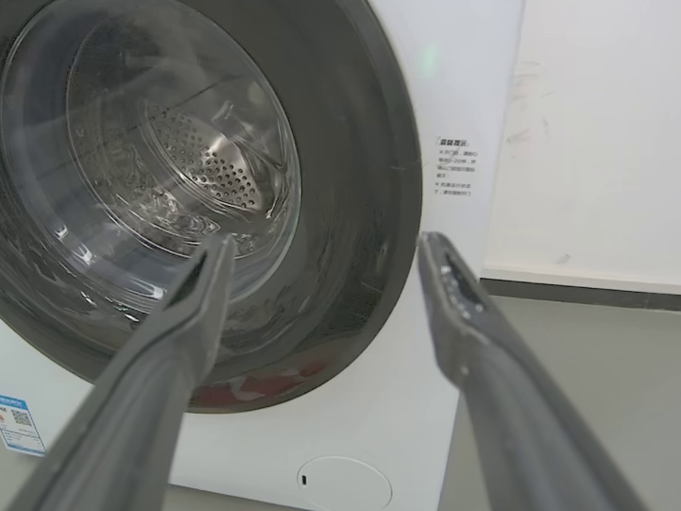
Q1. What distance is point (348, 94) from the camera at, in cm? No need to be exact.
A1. Somewhere near 32 cm.

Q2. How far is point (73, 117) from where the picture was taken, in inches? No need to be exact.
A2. Roughly 18 in from the viewpoint.

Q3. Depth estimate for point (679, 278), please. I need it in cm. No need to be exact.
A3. It's 91 cm away.

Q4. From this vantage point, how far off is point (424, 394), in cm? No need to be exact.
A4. Somewhere near 49 cm.

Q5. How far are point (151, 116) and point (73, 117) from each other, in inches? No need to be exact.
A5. They're about 3 in apart.

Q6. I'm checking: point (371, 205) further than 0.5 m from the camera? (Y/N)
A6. N

